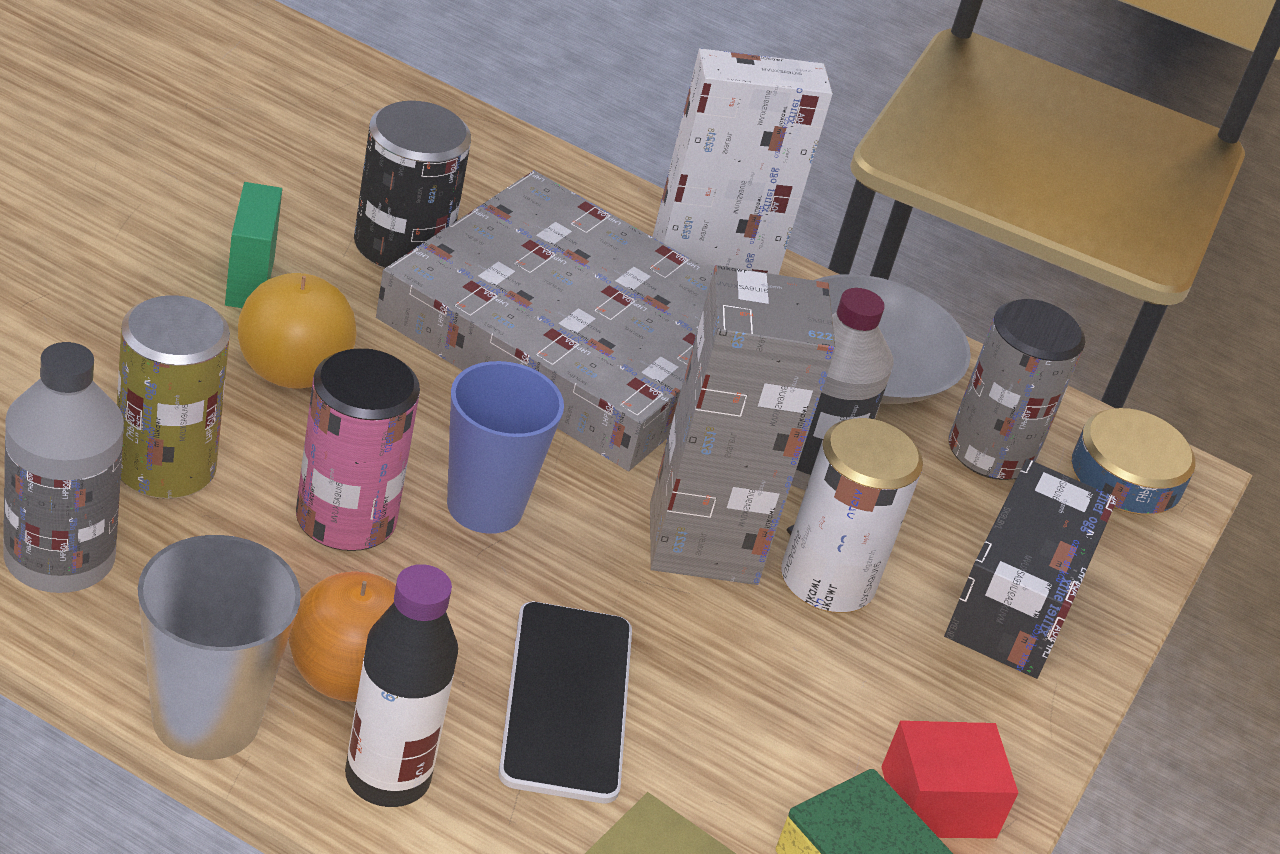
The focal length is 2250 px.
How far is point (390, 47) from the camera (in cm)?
358.3
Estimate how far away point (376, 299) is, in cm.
164.4
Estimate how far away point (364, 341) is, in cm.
160.6
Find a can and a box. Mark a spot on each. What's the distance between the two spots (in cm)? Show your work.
Can: at (356, 448), depth ≈ 138.3 cm
Box: at (740, 423), depth ≈ 140.2 cm
Difference across the image ≈ 23.8 cm
Depth difference = 140.2 − 138.3 = 1.9 cm
Distance = √(difference across the image² + depth difference²) = √(23.8² + 1.9²) = 23.9 cm
